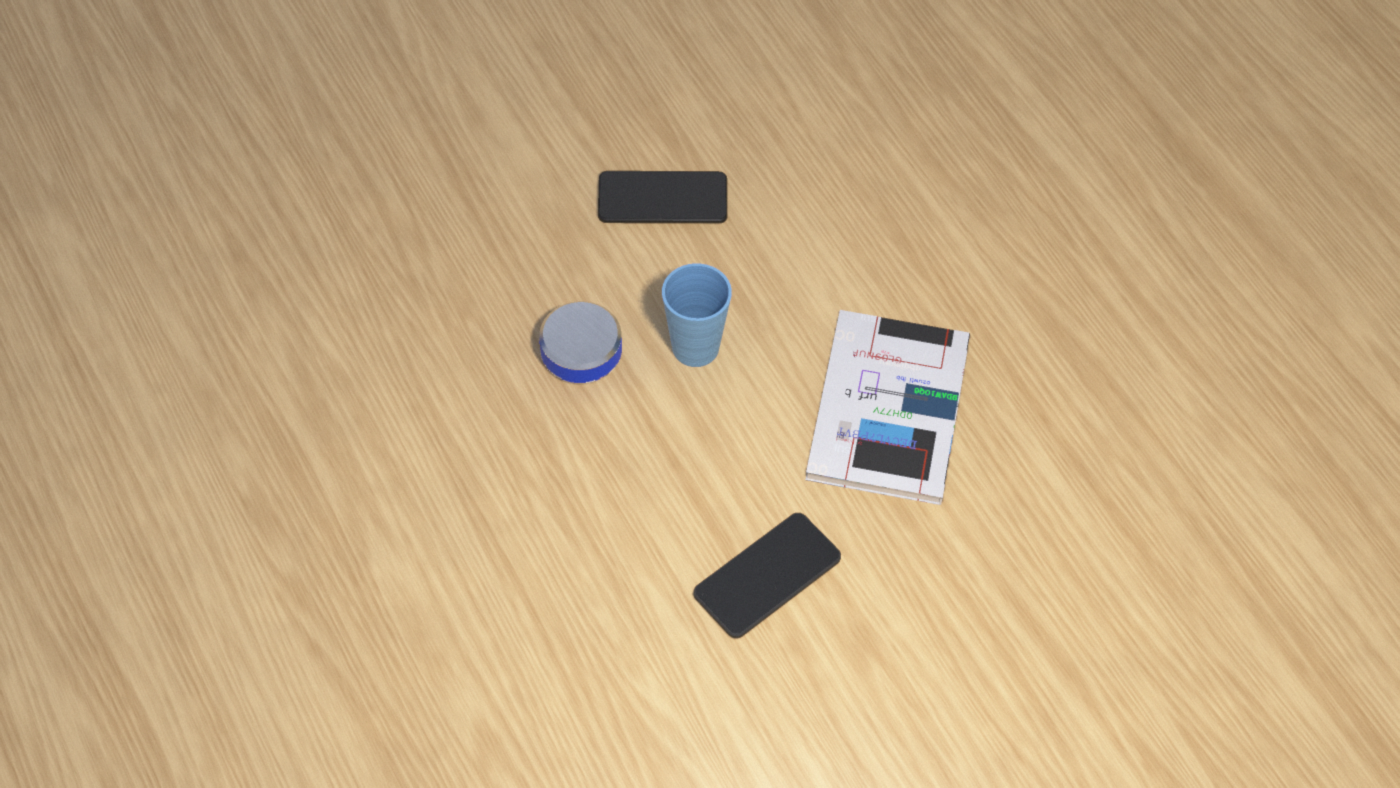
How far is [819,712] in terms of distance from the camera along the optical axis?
204.1 centimetres

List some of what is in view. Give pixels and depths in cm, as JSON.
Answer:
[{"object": "phone", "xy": [766, 575], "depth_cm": 210.8}, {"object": "can", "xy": [580, 342], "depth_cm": 221.8}]

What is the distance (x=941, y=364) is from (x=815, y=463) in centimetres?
18.0

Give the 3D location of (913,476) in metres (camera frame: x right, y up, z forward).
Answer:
(0.214, -0.083, 2.161)

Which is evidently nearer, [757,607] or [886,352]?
[757,607]

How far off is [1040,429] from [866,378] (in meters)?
0.18

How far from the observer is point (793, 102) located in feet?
7.99

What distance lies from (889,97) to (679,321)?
1.471 feet

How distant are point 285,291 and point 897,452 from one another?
67.1cm

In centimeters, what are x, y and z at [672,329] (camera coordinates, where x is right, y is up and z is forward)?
(-2.8, 6.6, 219.6)

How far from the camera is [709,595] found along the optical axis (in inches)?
82.52

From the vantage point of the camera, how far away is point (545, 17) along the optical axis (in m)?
2.50

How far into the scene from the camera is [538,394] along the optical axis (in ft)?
7.30

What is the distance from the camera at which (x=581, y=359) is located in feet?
7.24

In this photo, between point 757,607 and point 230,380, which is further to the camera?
point 230,380

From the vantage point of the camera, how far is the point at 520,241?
2.33 metres

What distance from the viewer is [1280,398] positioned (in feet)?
7.33

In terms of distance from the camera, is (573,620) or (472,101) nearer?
(573,620)
